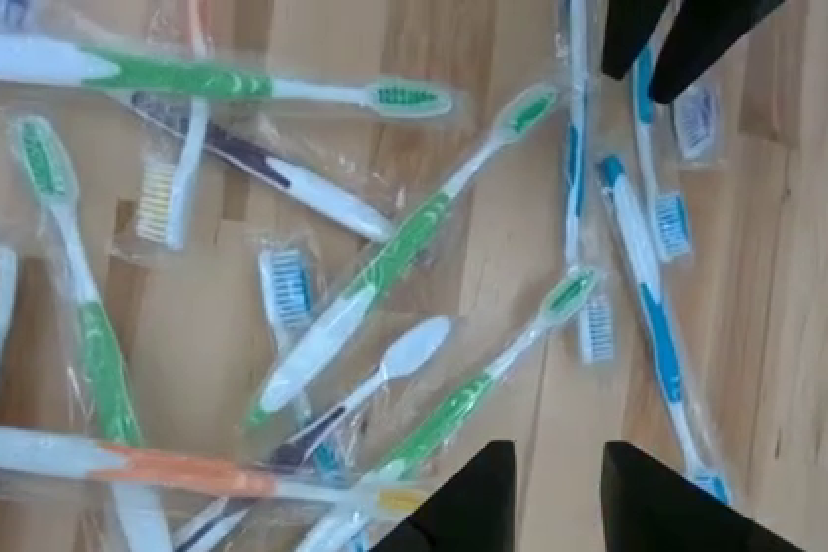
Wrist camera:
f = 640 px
The arm must reach the green toothbrush near (40, 60), starting from the blue-and-white toothbrush near (620, 194); which direction across the image is that, right or left? Answer: left
Which of the image's two halves, right or left, should you print if you want the green toothbrush near (40, 60) in the print? Answer: left
Hit the blue-and-white toothbrush near (620, 194) sideways toward the farthest side edge of the frame. Which way is that, left or right? Answer: left
